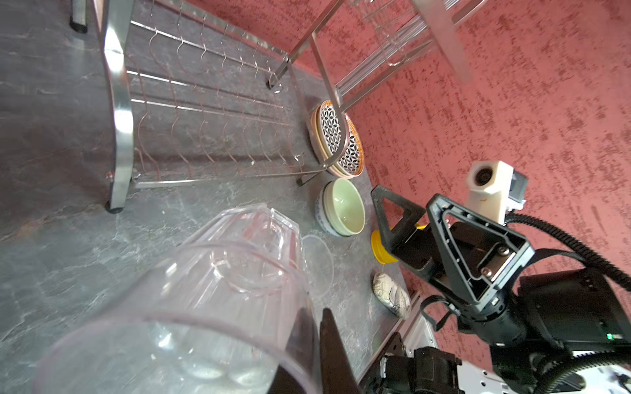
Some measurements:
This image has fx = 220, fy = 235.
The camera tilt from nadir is 51°.
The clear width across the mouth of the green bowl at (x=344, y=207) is 10.6 centimeters.
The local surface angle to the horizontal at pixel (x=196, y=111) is 2°.
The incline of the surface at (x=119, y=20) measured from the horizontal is 89°.
